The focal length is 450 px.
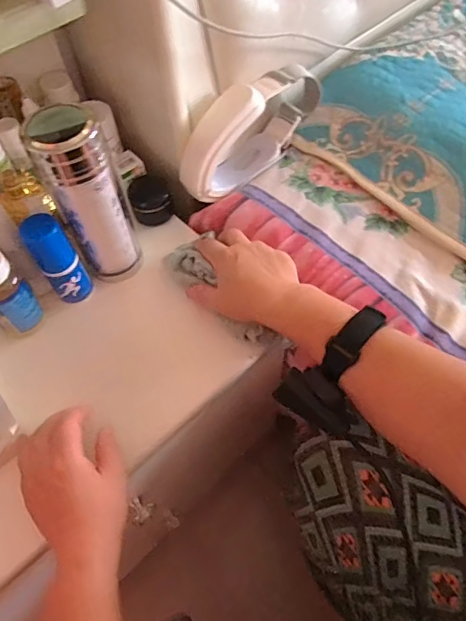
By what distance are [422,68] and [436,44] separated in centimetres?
6.2

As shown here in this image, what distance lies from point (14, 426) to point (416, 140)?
0.52 meters

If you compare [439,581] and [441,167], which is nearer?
[439,581]

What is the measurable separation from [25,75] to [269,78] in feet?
0.89

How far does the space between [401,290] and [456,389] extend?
0.536 feet

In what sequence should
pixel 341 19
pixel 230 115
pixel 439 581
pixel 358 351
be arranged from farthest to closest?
pixel 341 19 → pixel 230 115 → pixel 439 581 → pixel 358 351

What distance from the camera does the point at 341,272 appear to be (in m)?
0.47

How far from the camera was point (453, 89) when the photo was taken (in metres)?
0.56

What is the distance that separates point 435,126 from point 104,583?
0.56m

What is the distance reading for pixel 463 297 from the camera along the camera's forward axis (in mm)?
466

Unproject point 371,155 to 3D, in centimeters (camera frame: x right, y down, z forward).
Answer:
(16.7, -18.6, 54.7)

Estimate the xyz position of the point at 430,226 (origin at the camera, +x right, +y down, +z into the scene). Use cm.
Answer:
(21.9, -9.3, 50.3)

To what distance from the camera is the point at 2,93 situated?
1.612 feet

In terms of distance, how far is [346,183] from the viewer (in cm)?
53.6

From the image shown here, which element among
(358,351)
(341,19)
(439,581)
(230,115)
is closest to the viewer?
(358,351)

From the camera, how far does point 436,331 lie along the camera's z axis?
0.45m

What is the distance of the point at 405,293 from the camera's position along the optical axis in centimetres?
46.4

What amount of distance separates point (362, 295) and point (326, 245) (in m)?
0.07

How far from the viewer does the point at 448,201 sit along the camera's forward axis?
0.51 meters

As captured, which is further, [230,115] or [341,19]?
[341,19]

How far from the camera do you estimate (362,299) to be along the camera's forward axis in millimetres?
462

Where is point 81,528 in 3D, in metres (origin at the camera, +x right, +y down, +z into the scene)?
(-0.112, 0.162, 0.337)

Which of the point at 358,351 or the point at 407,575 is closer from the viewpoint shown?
the point at 358,351
